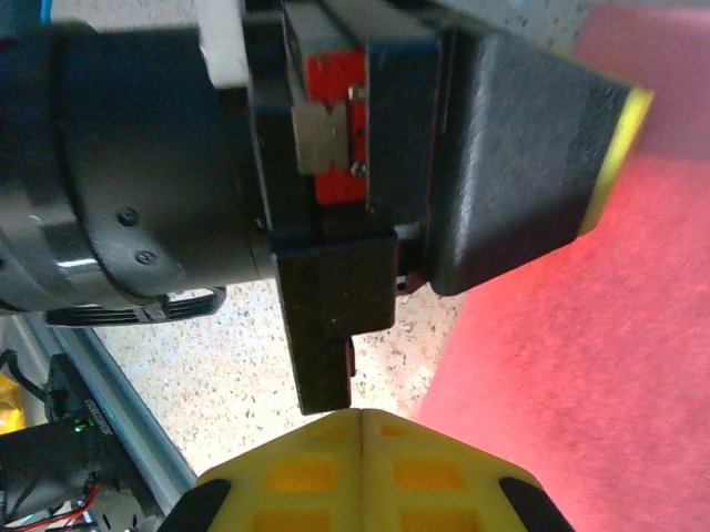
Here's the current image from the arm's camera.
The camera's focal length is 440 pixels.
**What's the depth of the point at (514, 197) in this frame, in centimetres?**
9 cm

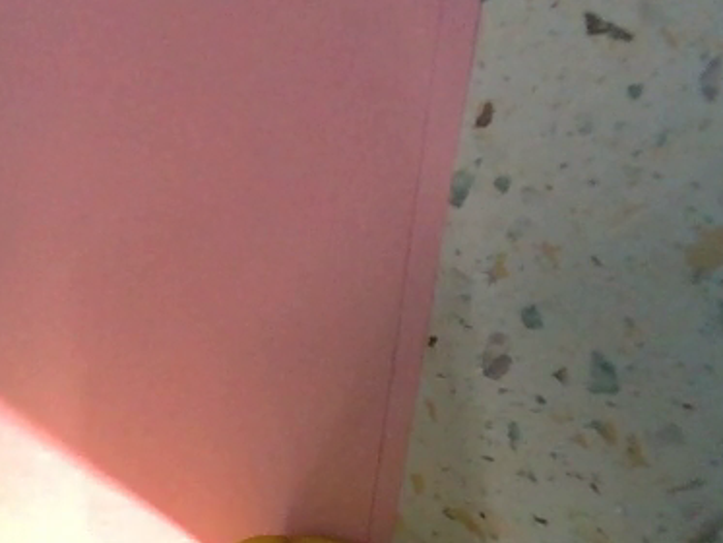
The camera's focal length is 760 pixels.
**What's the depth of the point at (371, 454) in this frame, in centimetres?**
8 cm

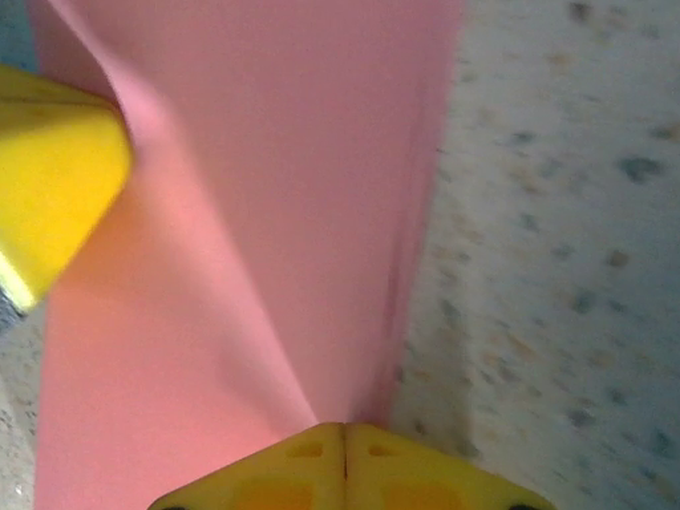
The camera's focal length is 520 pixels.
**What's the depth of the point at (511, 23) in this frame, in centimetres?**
7 cm

